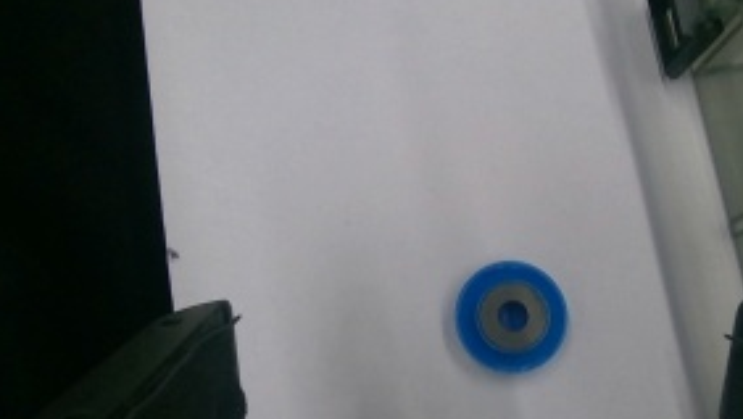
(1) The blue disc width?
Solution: 2.8 cm
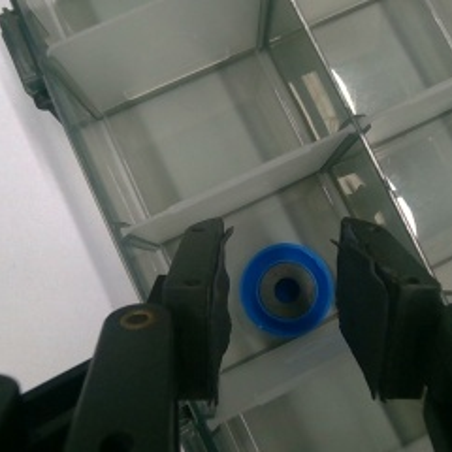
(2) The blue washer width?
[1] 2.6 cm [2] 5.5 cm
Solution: [1] 2.6 cm
